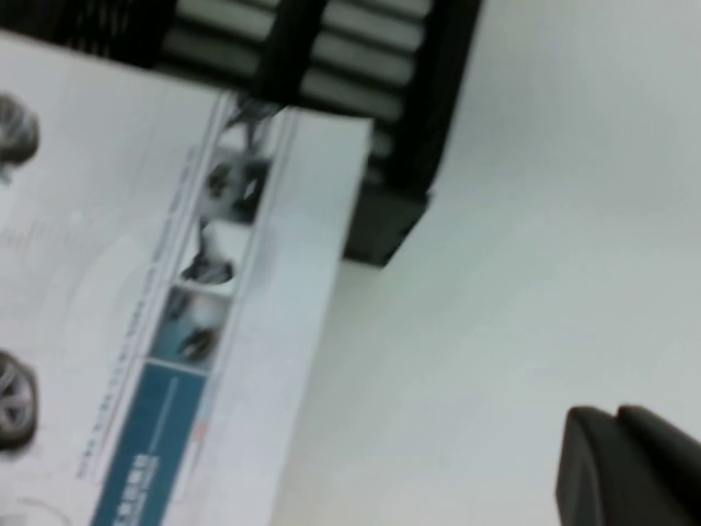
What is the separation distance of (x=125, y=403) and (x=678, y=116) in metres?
0.378

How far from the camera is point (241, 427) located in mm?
216

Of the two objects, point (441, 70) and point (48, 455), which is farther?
point (441, 70)

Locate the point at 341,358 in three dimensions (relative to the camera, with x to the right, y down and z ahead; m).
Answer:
(-0.004, 0.043, 0.351)

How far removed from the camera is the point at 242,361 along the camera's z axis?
0.724 ft

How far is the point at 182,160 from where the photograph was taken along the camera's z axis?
23.5 cm

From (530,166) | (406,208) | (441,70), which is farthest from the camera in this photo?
(530,166)

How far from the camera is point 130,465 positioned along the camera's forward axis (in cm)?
20.9

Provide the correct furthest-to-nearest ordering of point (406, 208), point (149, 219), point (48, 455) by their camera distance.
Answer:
point (406, 208)
point (149, 219)
point (48, 455)

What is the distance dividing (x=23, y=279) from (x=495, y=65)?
30.8 cm

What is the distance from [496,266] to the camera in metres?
0.378

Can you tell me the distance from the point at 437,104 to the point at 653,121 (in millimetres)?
183

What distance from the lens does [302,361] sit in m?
0.222

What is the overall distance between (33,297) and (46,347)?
0.057 ft

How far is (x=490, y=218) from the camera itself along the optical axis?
0.386 meters

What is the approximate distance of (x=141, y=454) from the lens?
210mm

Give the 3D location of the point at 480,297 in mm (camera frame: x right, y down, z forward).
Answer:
(74, 11, 372)

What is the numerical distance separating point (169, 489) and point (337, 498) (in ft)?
0.462

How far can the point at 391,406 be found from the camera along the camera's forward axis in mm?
348

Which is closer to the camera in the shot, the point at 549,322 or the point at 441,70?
the point at 441,70

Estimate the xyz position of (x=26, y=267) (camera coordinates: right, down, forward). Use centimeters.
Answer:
(-10.5, -0.3, 22.0)

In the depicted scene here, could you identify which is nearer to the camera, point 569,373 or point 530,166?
point 569,373

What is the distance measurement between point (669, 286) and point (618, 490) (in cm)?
34.2
